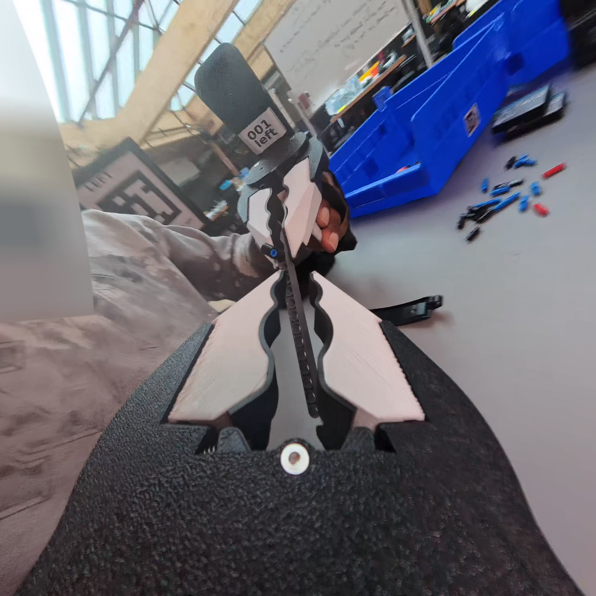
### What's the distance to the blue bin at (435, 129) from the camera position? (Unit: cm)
30.8 centimeters

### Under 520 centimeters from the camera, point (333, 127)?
yes

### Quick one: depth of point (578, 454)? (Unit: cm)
10.9 centimeters

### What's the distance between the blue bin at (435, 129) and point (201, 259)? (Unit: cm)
38.3 centimeters

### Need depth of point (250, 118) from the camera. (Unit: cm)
22.6 centimeters

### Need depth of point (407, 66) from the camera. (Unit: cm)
303.0 centimeters

